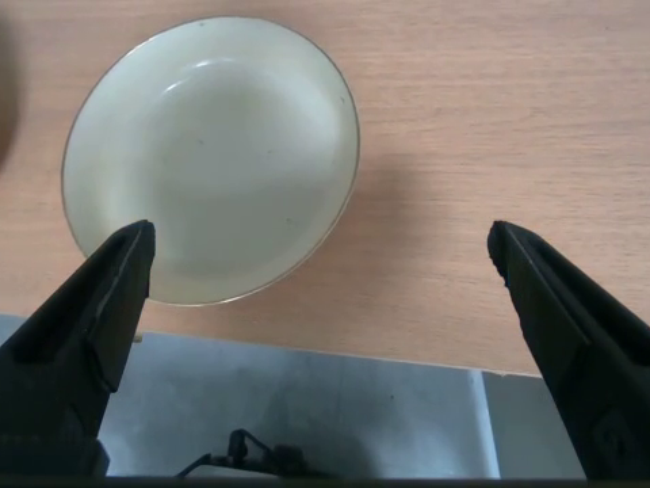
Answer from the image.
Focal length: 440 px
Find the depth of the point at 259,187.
9.4 inches
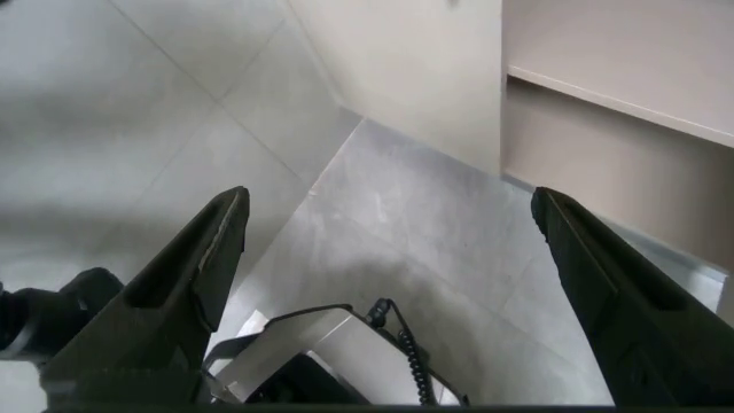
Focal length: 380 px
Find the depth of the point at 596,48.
19.1 inches
